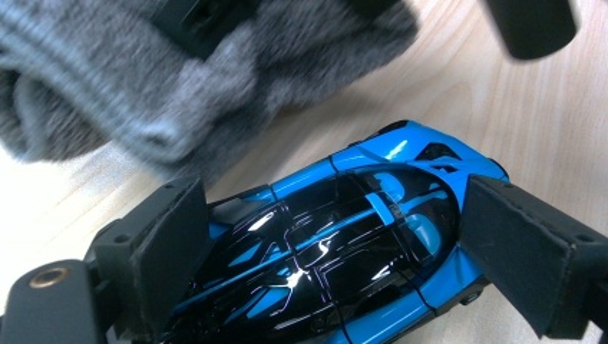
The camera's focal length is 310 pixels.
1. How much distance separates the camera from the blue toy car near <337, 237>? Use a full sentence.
The estimated depth of the blue toy car near <337, 237> from the camera is 92 millimetres.
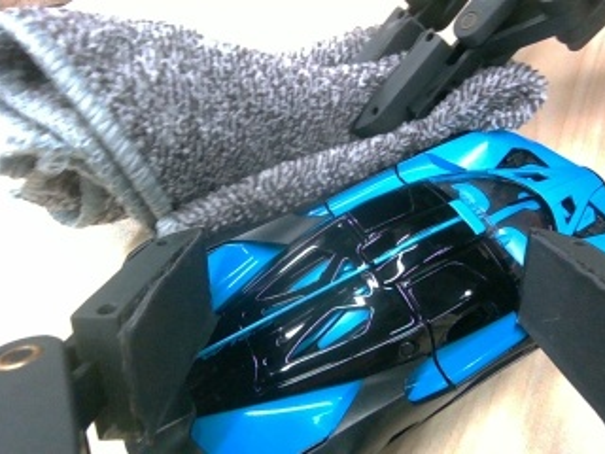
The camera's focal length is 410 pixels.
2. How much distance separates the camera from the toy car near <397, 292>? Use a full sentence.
The estimated depth of the toy car near <397, 292> from the camera is 86 millimetres.
